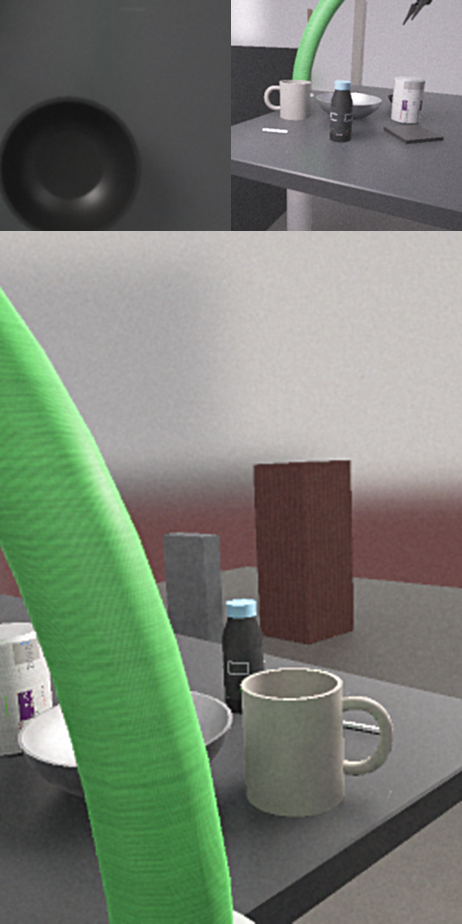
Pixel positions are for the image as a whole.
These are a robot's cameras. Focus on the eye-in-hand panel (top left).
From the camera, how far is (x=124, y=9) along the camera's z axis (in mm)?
342

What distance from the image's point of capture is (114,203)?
321 mm

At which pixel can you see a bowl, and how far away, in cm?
[69, 169], 33.5 cm

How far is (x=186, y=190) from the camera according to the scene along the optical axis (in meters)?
0.343

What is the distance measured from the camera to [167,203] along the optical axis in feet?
1.124

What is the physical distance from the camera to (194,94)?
0.344 meters

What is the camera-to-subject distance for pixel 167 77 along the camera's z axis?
34.3 centimetres

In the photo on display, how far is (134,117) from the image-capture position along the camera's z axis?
0.342 metres

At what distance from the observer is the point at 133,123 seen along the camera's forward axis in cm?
34.2
